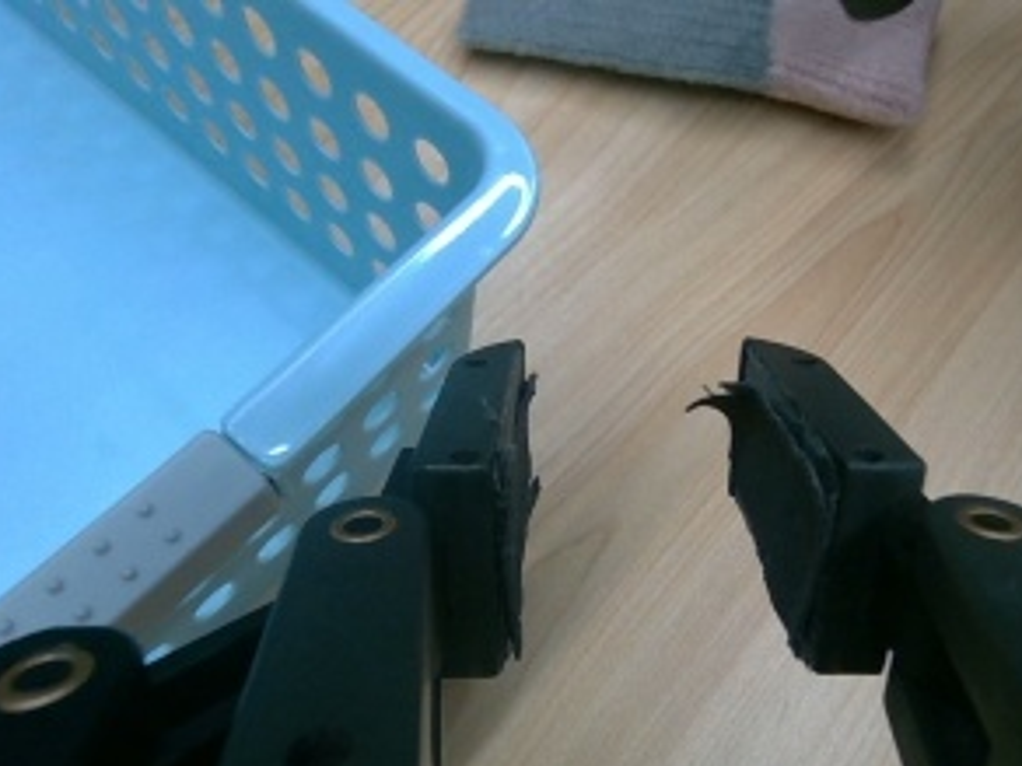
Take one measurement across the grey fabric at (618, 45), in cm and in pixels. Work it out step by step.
Actual size ≈ 9.5 cm
Edge pixels: (470, 45), (768, 45)
Size in the image = 768 - 470 = 298 px
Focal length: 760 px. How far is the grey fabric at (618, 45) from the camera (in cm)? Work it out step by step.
Distance = focal length × actual size / size in the image = 760 × 9.5 / 298 = 24.2 cm
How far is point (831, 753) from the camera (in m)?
0.168
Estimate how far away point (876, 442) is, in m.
0.082
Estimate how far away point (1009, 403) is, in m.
0.215
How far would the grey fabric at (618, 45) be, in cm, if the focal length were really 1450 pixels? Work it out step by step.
Distance = focal length × actual size / size in the image = 1450 × 9.5 / 298 = 46.2 cm
